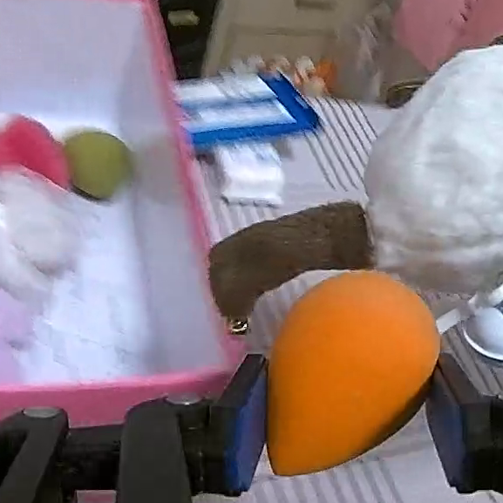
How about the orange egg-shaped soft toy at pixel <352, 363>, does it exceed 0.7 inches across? yes
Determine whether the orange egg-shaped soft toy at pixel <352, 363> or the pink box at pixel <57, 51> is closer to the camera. orange egg-shaped soft toy
